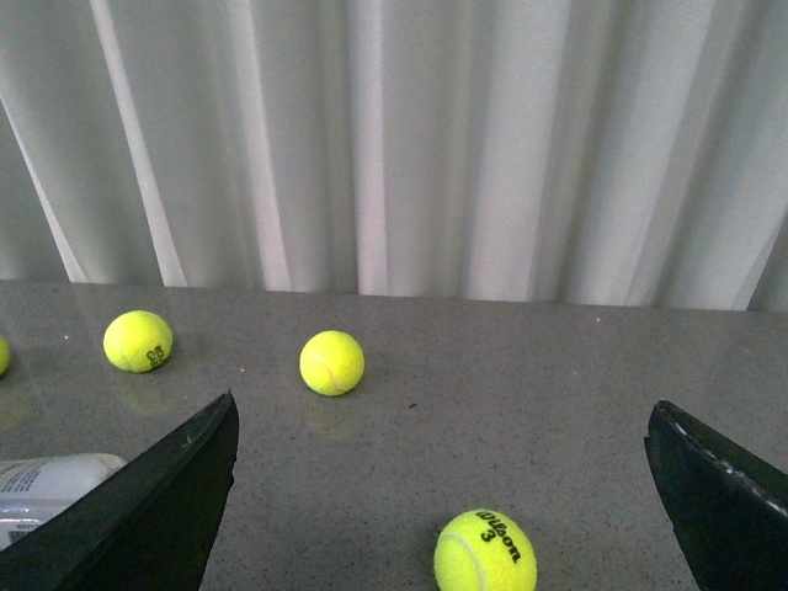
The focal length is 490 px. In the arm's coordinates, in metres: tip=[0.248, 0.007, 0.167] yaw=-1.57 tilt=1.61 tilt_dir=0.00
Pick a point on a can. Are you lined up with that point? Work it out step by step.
Can: at (48, 486)
Spot straight below the gripper: below the image
Offset right in the image ~ -0.253 m
Offset up in the image ~ 0.159 m
Image right, in the arm's axes = (cos(yaw), sin(yaw)) = (cos(-1.57), sin(-1.57)) = (0.001, -1.000)
Image up, in the arm's axes = (-sin(yaw), cos(yaw)) = (1.000, 0.001)
Move = offset right * image right + offset up * image up = -0.253 * (0.001, -1.000) + 0.159 * (1.000, 0.001) = (0.159, 0.253) m
Goal = tip + move = (0.248, 0.007) + (0.159, 0.253) = (0.407, 0.260) m
Distance to move = sqrt(0.159**2 + 0.253**2) = 0.299 m
Lined up (within 0.02 m)? 0.299 >= 0.02, so no
